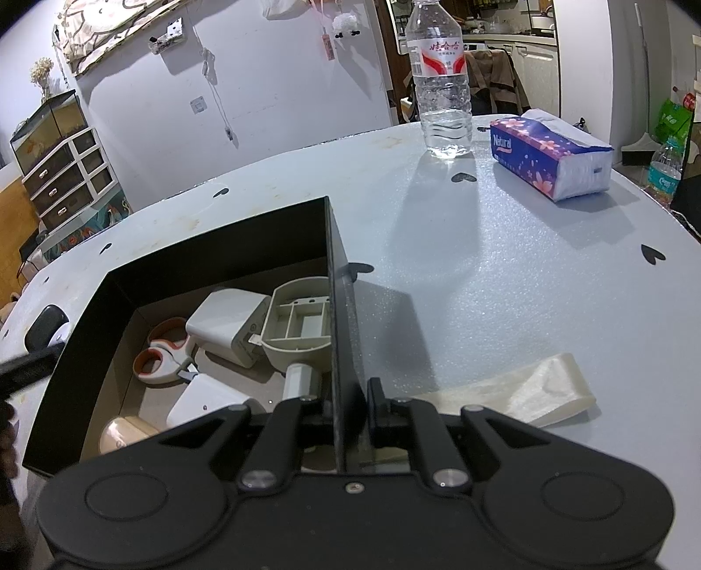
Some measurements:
Q1. What distance separates the white charger block at pixel (x=228, y=326) from the camera? Measure in meters. Return JSON.
A1. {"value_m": 0.186}

Q2. How far are the purple tissue pack at pixel (x=550, y=153) and the grey table at pixel (x=481, y=263) from each other? Measure in meters. Return JSON.
A2. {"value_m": 0.130}

Q3. Pick the farther one: the folded translucent plastic bag at pixel (x=521, y=390) or the grey table at pixel (x=481, y=263). Return JSON.
A3. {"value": "grey table"}

Q4. How far is the beige plastic holder at pixel (x=297, y=329) from me, looking through this camera? Measure in meters. Return JSON.
A4. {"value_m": 0.191}

Q5. From the camera's point of view, how much farther is point (x=213, y=287) than point (x=254, y=322)? Measure in meters. Return JSON.
A5. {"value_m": 0.039}

Q6. Find the real distance, not the image one, between the beige plastic holder at pixel (x=297, y=329) and point (x=294, y=424). Measure in meters. Return JSON.
A6. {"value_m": 0.115}

